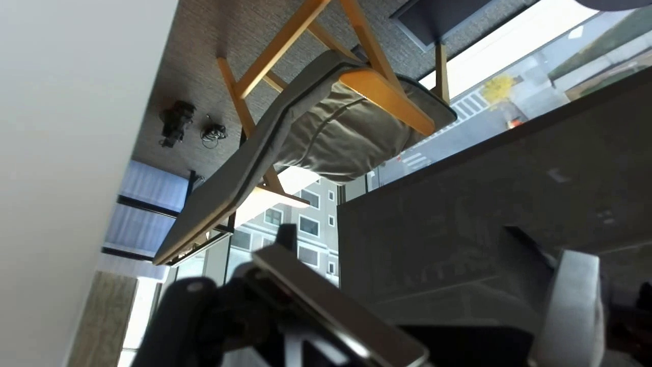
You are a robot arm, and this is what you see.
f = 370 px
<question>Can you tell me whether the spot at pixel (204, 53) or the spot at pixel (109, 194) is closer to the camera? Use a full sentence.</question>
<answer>Between the spot at pixel (204, 53) and the spot at pixel (109, 194), the one more in the foreground is the spot at pixel (109, 194).</answer>
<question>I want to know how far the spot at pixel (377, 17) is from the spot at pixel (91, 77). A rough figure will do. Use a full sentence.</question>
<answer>The 3D distance between the spot at pixel (377, 17) and the spot at pixel (91, 77) comes to 69 inches.</answer>
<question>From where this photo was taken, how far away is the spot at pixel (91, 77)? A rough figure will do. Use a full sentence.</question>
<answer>Judging by eye, the spot at pixel (91, 77) is 6 inches from the camera.</answer>
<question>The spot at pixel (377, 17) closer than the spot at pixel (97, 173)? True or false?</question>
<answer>false</answer>
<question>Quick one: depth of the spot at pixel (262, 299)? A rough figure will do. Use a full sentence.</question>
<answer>Relative to the camera, the spot at pixel (262, 299) sits at a depth of 4 inches.</answer>
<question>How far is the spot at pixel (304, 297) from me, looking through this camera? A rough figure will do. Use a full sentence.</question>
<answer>The spot at pixel (304, 297) lies at roughly 4 inches from the camera.</answer>
